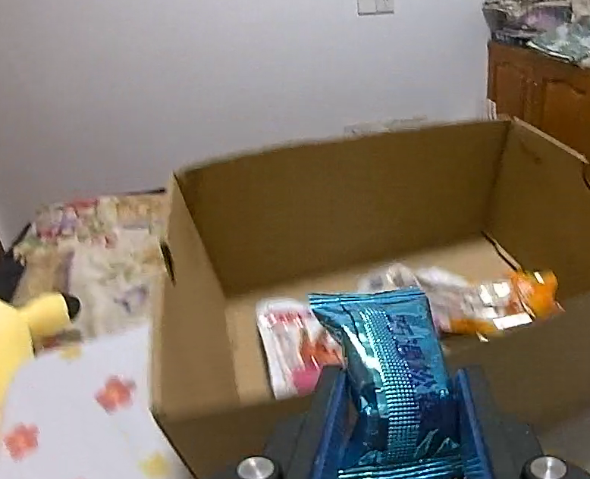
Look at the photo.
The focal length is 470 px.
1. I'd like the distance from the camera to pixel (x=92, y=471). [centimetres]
27.7 cm.
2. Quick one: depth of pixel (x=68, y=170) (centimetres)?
196.6 cm.
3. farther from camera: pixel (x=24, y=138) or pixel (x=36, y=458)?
Pixel (x=24, y=138).
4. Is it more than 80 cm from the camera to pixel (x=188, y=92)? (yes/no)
Yes.
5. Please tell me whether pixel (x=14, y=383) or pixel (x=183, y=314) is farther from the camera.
Pixel (x=14, y=383).
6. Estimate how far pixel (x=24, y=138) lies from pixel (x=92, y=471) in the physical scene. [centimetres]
201.2 cm.
